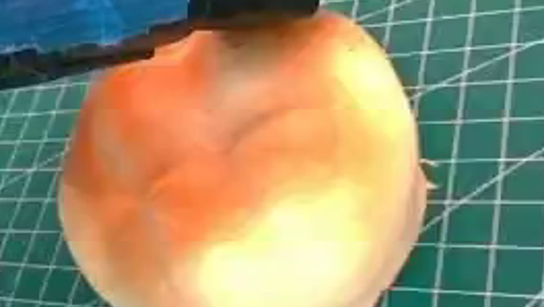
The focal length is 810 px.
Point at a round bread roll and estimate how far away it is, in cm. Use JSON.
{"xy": [244, 184], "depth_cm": 13.7}
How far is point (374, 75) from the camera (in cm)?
14.4
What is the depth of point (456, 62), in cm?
18.5
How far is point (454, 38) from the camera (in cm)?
18.9
